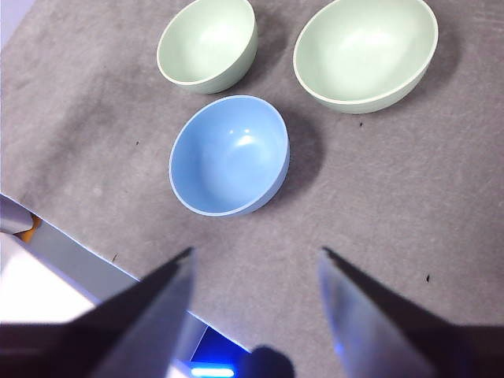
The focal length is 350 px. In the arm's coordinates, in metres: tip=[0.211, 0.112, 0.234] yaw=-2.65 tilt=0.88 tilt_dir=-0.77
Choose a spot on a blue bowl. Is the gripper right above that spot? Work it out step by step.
Blue bowl: at (230, 153)
Where the gripper would land: (344, 327)
Gap right in the image ≈ -0.113 m
Gap up in the image ≈ 0.194 m
Image right, in the arm's axes = (cos(yaw), sin(yaw)) = (cos(-2.65), sin(-2.65)) = (-0.882, -0.472)
Image up, in the arm's axes = (-sin(yaw), cos(yaw)) = (0.472, -0.882)
Move = gap right · image right + gap up · image up = -0.113 · (-0.882, -0.472) + 0.194 · (0.472, -0.882) = (0.191, -0.118) m
Goal = tip + move = (0.211, 0.112) + (0.191, -0.118) = (0.402, -0.006) m
Distance to move = √(0.191² + (-0.118)²) = 0.225 m
Lined up (within 0.02 m)? 0.225 ≥ 0.02, so no
